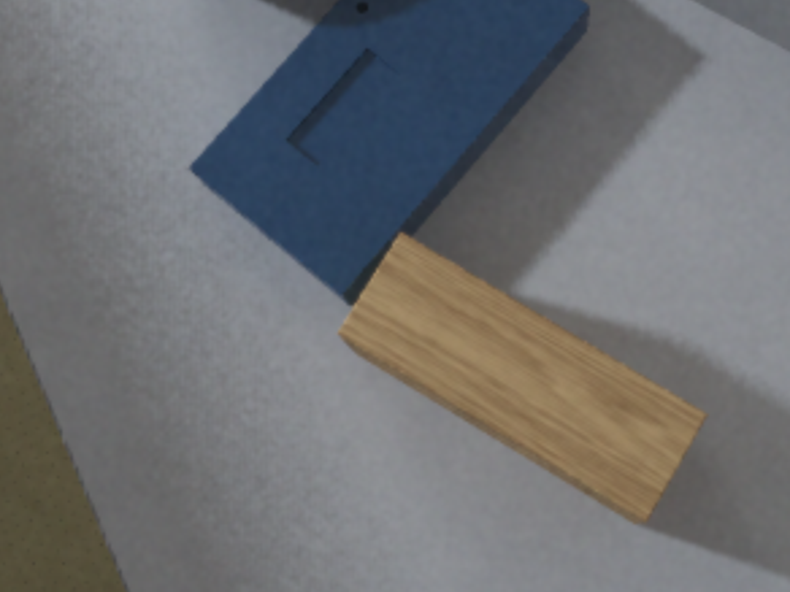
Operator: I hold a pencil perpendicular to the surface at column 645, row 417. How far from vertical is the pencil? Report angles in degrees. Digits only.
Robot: 0
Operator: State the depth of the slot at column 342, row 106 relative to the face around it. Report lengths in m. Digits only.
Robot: 0.003
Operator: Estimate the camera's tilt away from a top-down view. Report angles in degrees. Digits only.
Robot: 11
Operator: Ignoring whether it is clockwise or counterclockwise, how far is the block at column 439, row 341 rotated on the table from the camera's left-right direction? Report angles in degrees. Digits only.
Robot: 32
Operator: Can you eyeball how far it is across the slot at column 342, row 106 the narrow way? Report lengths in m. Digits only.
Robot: 0.019
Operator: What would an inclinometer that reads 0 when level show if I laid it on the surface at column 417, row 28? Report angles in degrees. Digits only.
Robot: 0
